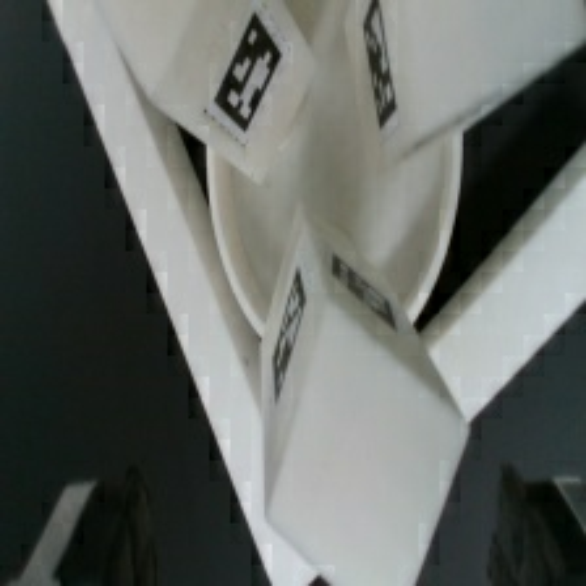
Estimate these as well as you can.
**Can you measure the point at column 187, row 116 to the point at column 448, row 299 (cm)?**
About 11.8 cm

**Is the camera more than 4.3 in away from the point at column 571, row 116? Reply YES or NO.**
YES

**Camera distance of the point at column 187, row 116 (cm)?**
About 11.6 cm

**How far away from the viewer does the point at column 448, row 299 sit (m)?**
About 0.178 m

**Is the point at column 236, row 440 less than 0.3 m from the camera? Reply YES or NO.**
YES

